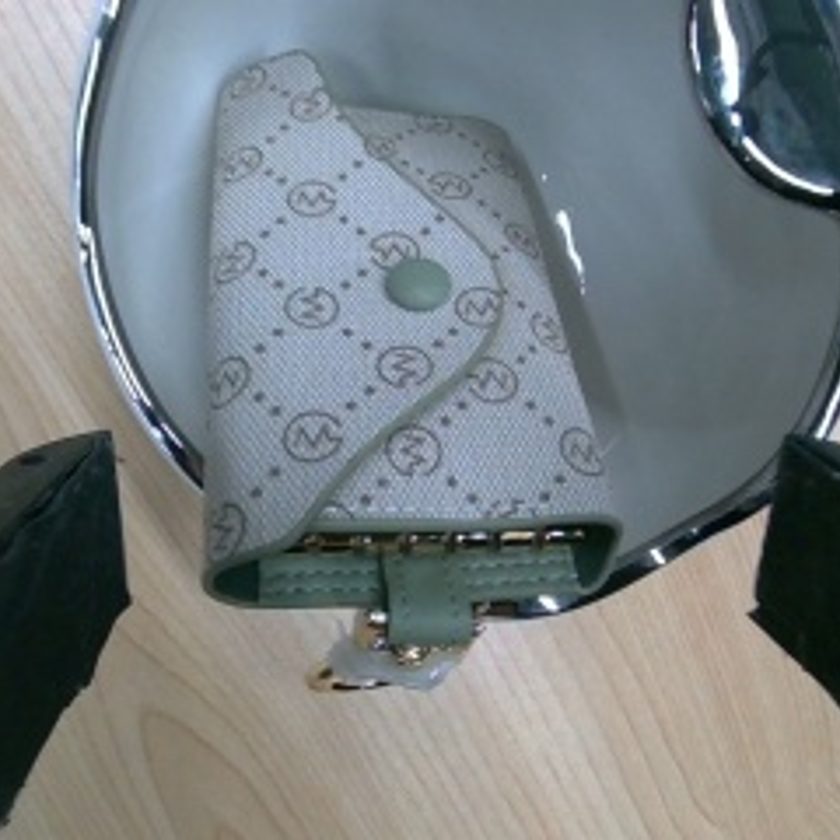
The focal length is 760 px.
[INFO] the beige patterned key pouch at pixel 407,498 est. width: 2.3 inches
[INFO] the beige patterned key pouch at pixel 407,498 observed depth: 4.3 inches
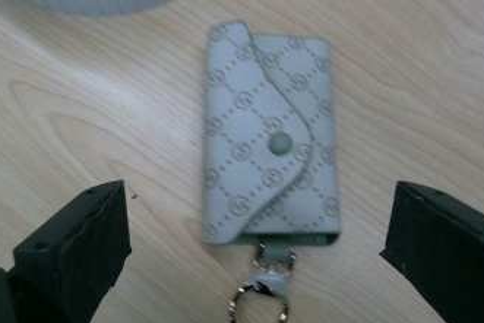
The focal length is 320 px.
[INFO] the grey monogram key pouch at pixel 271,164 est. width: 2.4 inches
[INFO] the grey monogram key pouch at pixel 271,164 observed depth: 5.5 inches
